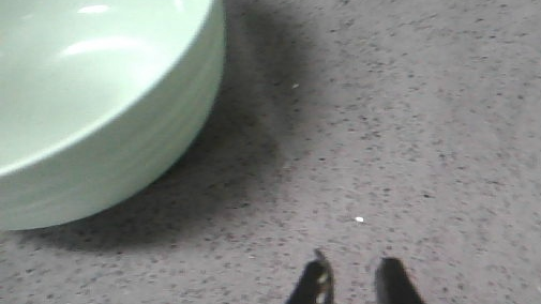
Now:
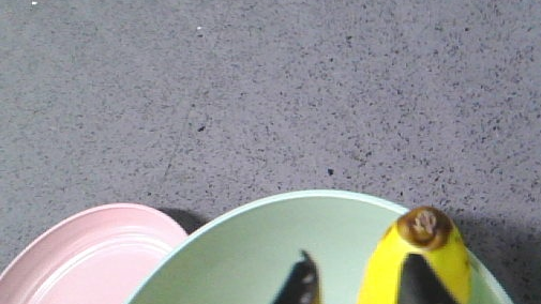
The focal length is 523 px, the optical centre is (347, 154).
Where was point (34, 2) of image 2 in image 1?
out of view
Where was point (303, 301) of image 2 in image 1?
on the gripper
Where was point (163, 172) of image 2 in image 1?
out of view
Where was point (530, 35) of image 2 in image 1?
out of view
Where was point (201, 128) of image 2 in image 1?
out of view
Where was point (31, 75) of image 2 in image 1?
out of view
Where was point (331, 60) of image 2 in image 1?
out of view
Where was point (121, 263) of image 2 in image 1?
out of view
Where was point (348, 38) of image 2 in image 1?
out of view
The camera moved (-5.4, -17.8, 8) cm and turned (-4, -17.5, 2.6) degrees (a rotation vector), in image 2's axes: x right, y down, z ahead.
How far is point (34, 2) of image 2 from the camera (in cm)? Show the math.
Same point in image 1: out of view, so can't triangulate
Depth ≈ 64.1 cm
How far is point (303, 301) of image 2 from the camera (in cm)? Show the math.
Same point in image 1: it moves with the camera, so can't triangulate
Depth ≈ 9.2 cm
